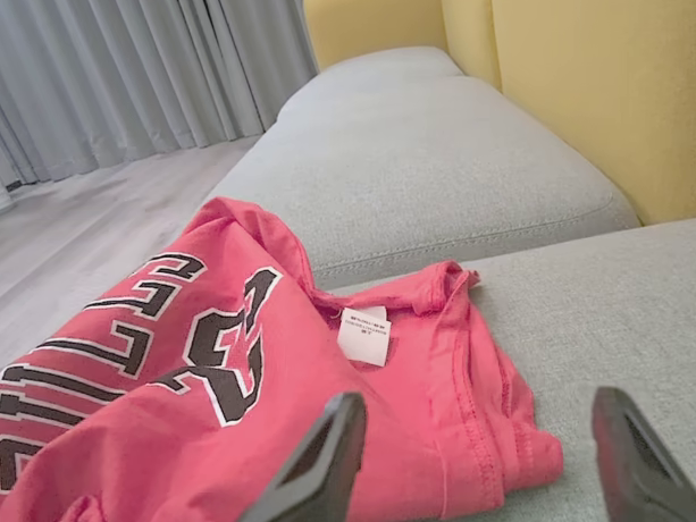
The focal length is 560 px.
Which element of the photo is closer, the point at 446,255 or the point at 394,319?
the point at 394,319

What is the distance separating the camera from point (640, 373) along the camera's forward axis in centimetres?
22.4

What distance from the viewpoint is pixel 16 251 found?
2.453 metres

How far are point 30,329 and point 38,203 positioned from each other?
184.0cm

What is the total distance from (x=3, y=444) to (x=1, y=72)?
13.150 ft

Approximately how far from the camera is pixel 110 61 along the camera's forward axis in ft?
12.089

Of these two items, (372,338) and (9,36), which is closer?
(372,338)

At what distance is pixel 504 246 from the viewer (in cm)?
55.3

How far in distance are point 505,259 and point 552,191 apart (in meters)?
0.218

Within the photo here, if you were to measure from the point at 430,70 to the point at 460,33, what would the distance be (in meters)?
0.333

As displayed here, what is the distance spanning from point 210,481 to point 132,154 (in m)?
3.888

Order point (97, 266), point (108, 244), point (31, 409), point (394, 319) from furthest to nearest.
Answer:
point (108, 244)
point (97, 266)
point (394, 319)
point (31, 409)

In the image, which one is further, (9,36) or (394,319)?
(9,36)

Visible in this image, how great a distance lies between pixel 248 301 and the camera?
32.1 centimetres

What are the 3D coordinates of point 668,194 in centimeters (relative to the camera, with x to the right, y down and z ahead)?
(32.1, -7.2, 53.6)

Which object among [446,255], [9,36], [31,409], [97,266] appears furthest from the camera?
[9,36]

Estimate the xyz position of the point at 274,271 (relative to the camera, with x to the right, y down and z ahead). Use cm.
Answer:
(-3.8, 0.7, 31.3)

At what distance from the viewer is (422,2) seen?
2.568 m

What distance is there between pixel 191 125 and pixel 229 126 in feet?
0.700

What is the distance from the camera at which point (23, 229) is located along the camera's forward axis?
9.101 feet

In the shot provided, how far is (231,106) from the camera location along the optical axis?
370.4 centimetres

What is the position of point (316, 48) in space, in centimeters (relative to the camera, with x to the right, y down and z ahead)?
(-12.1, -93.5, 278.5)

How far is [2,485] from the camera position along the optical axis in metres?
0.253
